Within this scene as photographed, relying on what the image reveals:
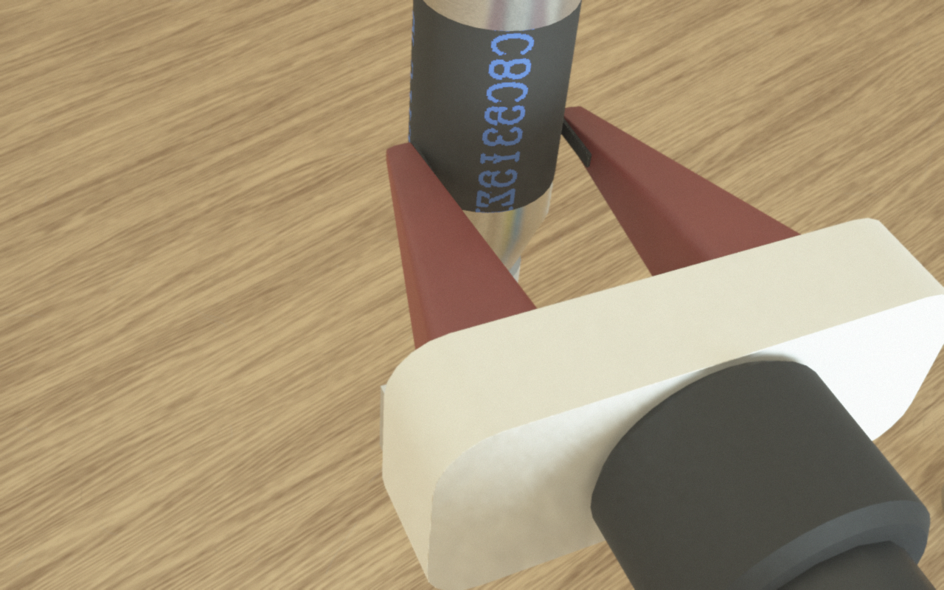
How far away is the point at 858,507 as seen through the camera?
0.209 m

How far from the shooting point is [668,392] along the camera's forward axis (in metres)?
0.231

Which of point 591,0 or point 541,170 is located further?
point 591,0

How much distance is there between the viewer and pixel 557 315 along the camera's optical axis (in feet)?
0.780

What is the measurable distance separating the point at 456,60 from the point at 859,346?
4.59 inches

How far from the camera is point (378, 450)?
66.2cm

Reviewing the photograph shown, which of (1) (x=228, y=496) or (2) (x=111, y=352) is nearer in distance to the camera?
(1) (x=228, y=496)

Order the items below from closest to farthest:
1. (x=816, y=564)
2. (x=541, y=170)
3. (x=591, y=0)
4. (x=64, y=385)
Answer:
(x=816, y=564)
(x=541, y=170)
(x=64, y=385)
(x=591, y=0)

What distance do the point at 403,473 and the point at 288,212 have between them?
1.898ft

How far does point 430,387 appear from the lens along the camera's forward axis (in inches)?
8.88

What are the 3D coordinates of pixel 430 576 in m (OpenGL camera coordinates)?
(-0.009, -0.059, -0.244)

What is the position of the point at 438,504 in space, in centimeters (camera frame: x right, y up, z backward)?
(-0.7, -4.1, -22.5)

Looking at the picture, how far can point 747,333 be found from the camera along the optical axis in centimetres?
23.8

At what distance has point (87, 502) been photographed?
0.638m

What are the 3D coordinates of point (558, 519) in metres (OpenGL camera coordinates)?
(0.019, -0.048, -0.250)

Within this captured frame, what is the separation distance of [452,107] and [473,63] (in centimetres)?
1.5

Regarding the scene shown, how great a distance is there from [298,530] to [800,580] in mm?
450

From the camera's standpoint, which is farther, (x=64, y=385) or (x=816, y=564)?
(x=64, y=385)

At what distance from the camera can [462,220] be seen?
284 millimetres

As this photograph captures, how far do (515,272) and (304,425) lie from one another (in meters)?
0.348

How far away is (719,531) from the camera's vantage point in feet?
0.698

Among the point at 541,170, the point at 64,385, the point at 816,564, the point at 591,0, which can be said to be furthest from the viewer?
the point at 591,0

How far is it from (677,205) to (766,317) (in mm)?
56
